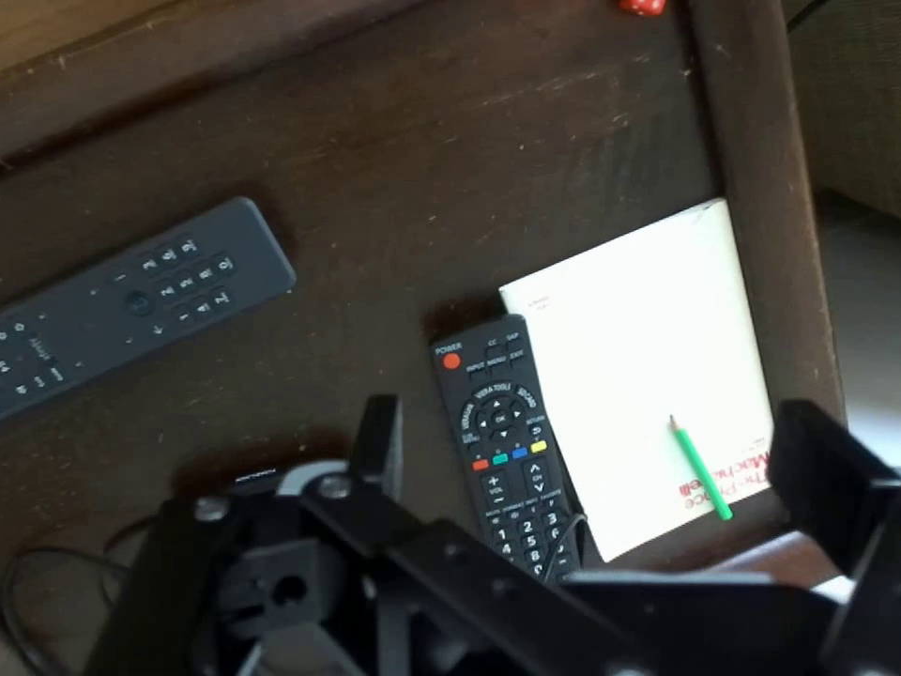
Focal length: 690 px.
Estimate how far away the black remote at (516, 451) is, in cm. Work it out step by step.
Actual size ≈ 5.2 cm
Opposite edges: (463, 467), (555, 440)
Size in the image = √((555 - 463)² + (467 - 440)²) = 96 px
Distance = focal length · actual size / size in the image = 690 · 5.2 / 96 = 37.4 cm
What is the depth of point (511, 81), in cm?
32.6
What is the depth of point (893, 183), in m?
0.670
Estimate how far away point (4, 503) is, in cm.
35.9
